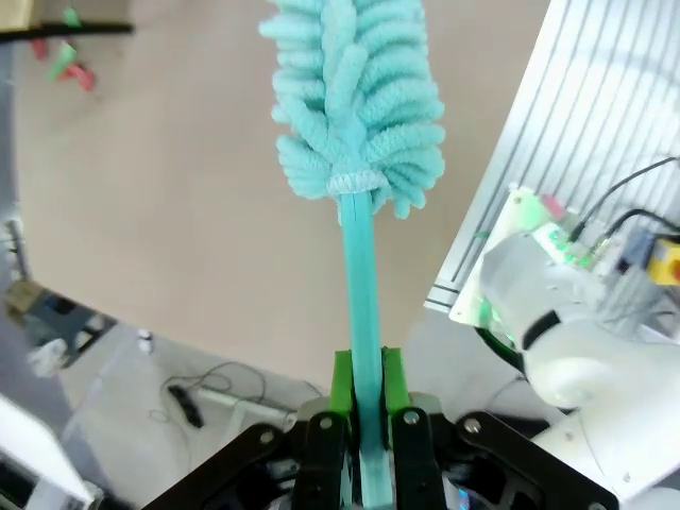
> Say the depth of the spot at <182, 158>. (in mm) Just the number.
381
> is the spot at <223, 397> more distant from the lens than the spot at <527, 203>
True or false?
True.
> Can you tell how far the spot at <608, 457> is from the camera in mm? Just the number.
234
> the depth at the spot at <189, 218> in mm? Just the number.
415
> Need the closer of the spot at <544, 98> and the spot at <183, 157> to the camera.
spot at <183, 157>
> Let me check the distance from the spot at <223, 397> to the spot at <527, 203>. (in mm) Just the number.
1801
